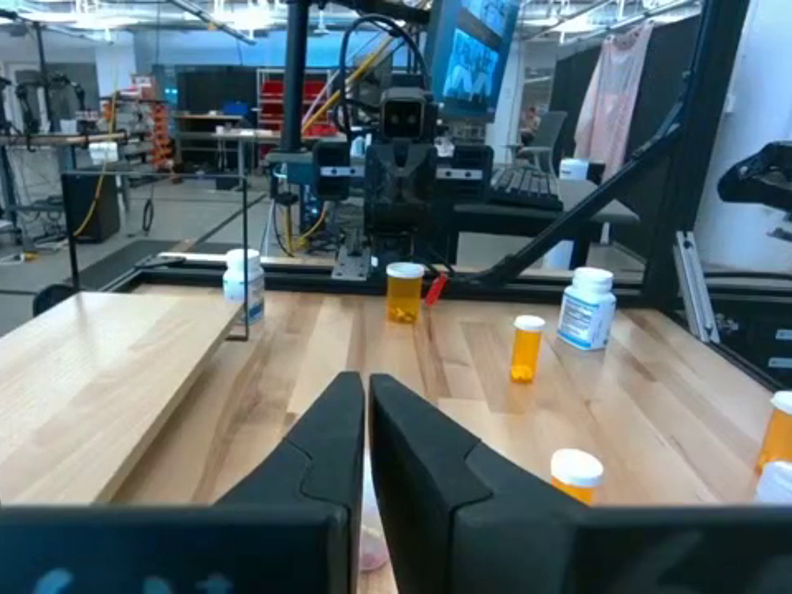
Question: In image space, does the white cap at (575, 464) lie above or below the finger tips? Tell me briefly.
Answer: In the image, the white cap at (575, 464) is below the finger tips.

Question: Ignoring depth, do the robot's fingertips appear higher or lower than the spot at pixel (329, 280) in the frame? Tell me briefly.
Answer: The robot's fingertips are lower in the frame.

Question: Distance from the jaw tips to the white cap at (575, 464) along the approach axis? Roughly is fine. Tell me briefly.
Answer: Roughly 18 centimeters.

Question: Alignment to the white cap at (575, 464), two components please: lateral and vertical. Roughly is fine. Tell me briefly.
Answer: About 15 centimeters right and 15 centimeters down.

